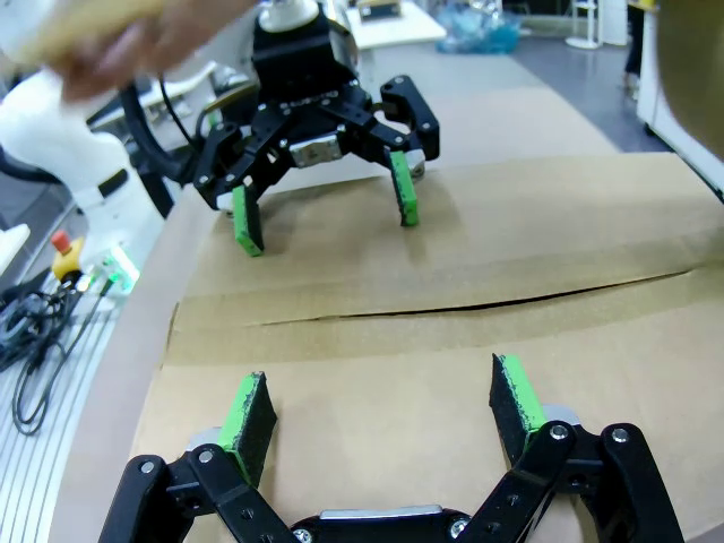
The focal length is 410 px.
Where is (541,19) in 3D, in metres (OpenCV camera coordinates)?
(2.228, -3.250, 4.040)

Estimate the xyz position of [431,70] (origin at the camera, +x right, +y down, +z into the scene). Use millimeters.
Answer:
(557, -1688, 2974)

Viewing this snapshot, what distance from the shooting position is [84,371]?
20.26 inches

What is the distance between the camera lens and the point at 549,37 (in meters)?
3.70

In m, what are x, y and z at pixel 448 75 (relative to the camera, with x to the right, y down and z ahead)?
(0.664, -1.583, 2.847)

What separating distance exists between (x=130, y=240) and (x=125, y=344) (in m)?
0.29

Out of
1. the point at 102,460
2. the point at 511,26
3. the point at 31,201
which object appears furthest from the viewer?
the point at 511,26

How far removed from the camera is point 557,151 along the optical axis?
1.516 feet

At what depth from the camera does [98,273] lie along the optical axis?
582mm

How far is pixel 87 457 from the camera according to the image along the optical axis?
26.4 cm

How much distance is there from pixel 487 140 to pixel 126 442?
525 mm

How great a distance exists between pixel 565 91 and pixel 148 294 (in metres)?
3.12

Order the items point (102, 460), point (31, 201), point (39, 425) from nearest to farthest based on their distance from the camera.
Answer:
1. point (102, 460)
2. point (39, 425)
3. point (31, 201)

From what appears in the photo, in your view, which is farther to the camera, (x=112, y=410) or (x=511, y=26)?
(x=511, y=26)

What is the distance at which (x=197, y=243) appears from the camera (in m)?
0.44

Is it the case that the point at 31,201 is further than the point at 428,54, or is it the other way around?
the point at 428,54

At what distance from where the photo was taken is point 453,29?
10.088 feet

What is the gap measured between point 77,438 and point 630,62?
11.705 ft

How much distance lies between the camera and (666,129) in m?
1.81

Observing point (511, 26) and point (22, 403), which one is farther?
point (511, 26)

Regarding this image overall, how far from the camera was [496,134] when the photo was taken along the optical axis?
1.685ft

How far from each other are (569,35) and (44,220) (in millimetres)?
5555

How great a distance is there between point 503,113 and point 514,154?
0.435ft
